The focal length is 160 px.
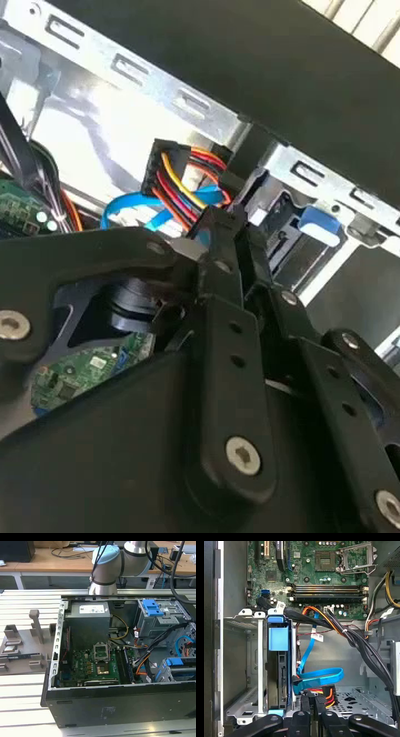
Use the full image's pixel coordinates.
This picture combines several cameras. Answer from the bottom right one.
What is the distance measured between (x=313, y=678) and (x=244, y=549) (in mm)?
279

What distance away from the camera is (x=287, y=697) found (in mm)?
190

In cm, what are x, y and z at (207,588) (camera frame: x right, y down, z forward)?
(-9.7, -5.2, 16.6)

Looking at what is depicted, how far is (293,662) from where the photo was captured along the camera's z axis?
7.60 inches

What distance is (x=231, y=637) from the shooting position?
0.816 ft

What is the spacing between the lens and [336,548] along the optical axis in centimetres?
33.2

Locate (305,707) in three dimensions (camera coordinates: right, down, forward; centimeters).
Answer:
(0.3, 5.6, 13.2)

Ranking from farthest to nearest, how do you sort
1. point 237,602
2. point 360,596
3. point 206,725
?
point 360,596 → point 237,602 → point 206,725

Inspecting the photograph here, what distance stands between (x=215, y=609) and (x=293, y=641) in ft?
0.30

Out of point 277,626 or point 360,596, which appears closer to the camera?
point 277,626

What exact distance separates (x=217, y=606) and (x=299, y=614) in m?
0.12

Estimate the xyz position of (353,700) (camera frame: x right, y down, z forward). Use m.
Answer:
(0.091, 0.108, 0.280)

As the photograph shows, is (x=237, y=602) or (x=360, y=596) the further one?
(x=360, y=596)

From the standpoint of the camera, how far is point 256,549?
1.045ft

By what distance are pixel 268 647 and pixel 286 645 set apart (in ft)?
0.07

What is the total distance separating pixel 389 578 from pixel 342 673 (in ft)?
0.87

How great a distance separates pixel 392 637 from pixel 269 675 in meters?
0.19

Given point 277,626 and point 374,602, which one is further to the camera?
point 374,602

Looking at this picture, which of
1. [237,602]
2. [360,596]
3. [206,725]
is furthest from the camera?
[360,596]

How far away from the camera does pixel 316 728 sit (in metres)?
0.12

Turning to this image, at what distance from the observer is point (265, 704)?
187 mm

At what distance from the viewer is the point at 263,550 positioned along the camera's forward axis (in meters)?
0.33

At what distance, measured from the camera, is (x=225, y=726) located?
0.17 m
